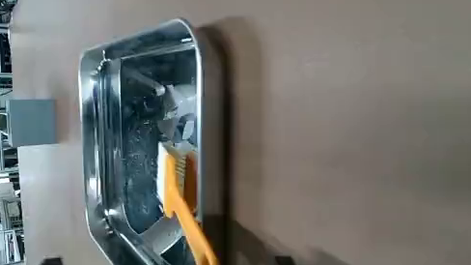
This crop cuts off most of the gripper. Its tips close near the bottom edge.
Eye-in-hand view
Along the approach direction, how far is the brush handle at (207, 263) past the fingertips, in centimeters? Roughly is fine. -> 2 centimeters in the pointing direction.
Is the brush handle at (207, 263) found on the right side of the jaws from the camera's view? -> yes
